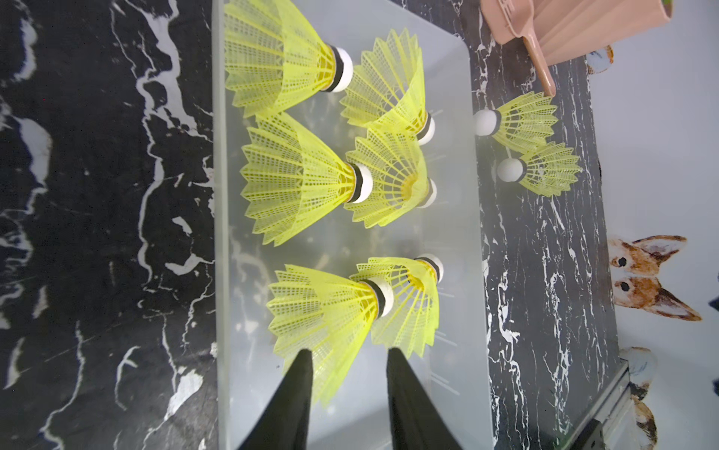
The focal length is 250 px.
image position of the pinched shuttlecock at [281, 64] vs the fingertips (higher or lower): higher
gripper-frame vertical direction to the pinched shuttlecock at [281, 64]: up
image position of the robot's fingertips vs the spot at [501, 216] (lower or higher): lower
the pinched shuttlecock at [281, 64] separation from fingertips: 0.126m
